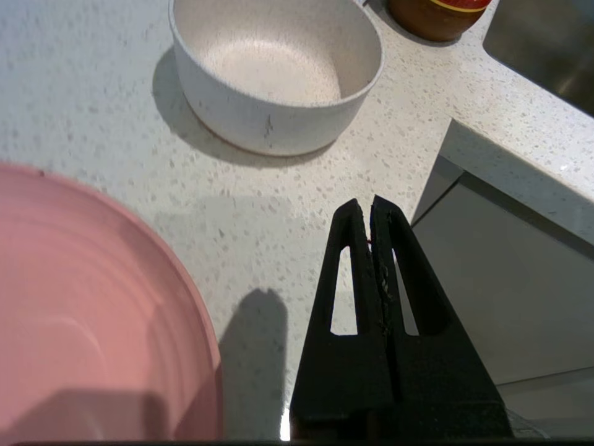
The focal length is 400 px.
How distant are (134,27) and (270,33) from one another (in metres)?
0.084

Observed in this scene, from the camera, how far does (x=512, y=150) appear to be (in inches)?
10.83

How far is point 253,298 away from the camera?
7.67 inches

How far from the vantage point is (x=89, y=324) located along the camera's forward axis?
0.579 feet

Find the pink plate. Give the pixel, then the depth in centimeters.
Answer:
(63, 310), 17.7 centimeters

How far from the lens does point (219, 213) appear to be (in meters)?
0.212

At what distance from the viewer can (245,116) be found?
0.636ft

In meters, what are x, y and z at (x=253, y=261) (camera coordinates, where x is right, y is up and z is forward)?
(-0.022, -0.020, 0.203)

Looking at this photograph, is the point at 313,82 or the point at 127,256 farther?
the point at 313,82

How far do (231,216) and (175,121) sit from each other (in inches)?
2.63

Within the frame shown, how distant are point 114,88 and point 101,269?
0.358 ft

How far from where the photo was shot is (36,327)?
0.173 metres

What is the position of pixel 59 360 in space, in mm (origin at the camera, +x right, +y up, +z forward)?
(-95, -55, 169)

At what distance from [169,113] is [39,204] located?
0.276 ft

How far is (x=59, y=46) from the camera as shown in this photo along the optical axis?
9.58 inches

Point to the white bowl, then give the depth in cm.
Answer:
(276, 68), 26.2 cm

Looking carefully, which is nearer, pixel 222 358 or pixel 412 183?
pixel 222 358

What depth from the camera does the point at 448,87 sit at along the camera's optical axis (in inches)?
11.48

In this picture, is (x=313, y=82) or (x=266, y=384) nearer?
(x=266, y=384)
